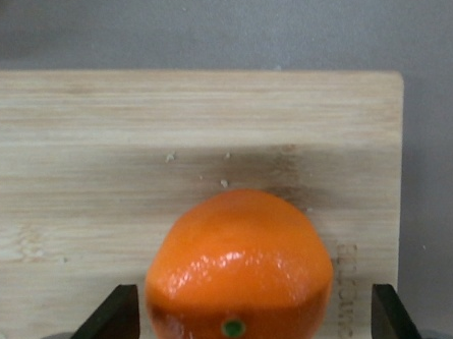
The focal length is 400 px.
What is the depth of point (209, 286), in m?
0.136
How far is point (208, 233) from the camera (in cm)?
14.4
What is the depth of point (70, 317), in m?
0.193
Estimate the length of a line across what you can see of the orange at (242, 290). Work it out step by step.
Actual size ≈ 6.8 cm
Opposite edges: (162, 242), (314, 333)
Size in the image = √((314 − 162)² + (333 − 242)²) = 177 px
